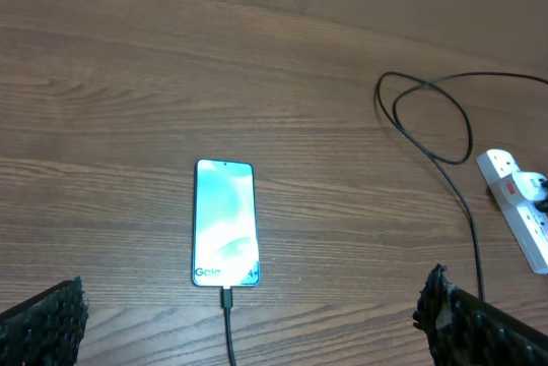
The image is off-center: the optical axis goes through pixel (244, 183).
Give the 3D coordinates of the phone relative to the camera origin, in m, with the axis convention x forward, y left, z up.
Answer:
(0.393, 0.021, -0.044)
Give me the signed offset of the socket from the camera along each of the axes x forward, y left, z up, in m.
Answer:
(0.502, -0.437, -0.056)
